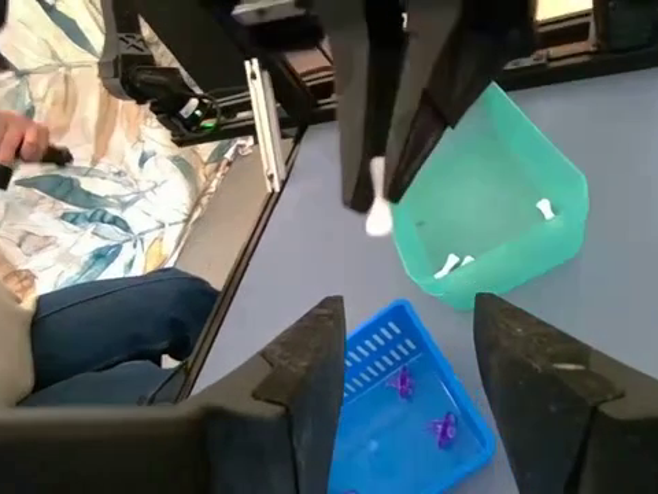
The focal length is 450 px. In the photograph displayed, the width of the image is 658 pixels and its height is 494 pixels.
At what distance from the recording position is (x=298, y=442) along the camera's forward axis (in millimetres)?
62

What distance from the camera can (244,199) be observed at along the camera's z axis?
2105mm

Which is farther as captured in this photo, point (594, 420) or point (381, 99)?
point (381, 99)

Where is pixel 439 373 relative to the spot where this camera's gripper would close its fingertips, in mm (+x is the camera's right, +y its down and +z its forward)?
(58, 70, 198)

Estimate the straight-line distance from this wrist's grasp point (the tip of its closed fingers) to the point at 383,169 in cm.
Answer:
4.5

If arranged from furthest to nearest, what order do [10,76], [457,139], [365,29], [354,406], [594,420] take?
1. [10,76]
2. [457,139]
3. [354,406]
4. [365,29]
5. [594,420]

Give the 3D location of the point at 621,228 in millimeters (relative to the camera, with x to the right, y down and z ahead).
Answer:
(206, -13, 296)

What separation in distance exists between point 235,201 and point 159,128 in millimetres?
464

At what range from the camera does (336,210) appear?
465 mm

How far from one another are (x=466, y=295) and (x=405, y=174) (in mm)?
207

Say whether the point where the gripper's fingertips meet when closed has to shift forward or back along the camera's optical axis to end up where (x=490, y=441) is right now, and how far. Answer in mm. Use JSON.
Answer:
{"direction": "forward", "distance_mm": 138}

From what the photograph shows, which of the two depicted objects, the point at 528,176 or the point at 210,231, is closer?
the point at 528,176

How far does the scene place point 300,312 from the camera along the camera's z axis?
0.418m

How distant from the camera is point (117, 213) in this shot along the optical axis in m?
2.081

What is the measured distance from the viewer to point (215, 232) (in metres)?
2.105

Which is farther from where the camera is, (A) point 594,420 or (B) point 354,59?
(B) point 354,59

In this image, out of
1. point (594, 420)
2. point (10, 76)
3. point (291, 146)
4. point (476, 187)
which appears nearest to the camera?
point (594, 420)

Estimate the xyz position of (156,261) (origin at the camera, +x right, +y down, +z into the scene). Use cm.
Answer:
(-84.1, 7.0, 225.2)

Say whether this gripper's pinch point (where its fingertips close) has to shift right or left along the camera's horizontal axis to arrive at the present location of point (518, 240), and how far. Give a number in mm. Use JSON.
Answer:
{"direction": "right", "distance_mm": 100}

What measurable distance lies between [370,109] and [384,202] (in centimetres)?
2.7

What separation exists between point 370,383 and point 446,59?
0.260 m

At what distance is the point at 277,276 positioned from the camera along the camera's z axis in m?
0.461

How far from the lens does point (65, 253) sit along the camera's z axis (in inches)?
78.53

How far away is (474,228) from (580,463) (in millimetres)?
316

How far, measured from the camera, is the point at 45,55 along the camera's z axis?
1753mm

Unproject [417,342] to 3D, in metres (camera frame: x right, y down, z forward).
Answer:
(0.063, 0.067, 0.311)

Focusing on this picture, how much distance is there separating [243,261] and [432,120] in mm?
402
